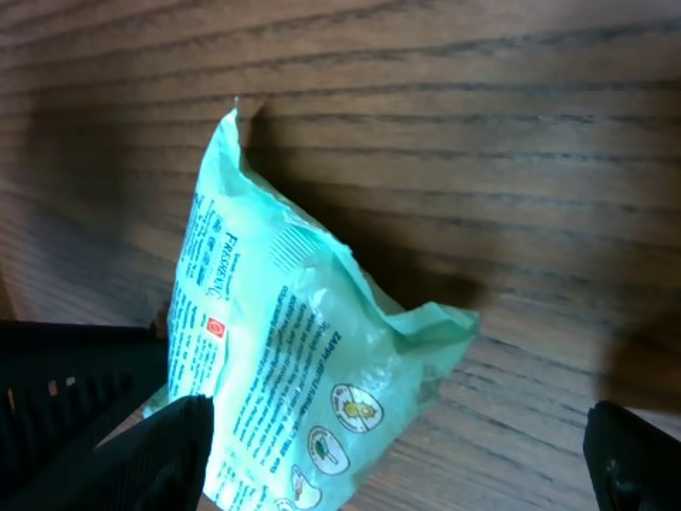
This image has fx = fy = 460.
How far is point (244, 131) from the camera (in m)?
0.125
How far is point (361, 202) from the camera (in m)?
0.116
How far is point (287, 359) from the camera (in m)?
0.116
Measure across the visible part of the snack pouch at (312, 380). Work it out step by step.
Physical size ≈ 7.6 cm
Endpoints: (178, 265), (388, 445)
Size in pixels = √((388 - 178)² + (445 - 265)²) = 277 px
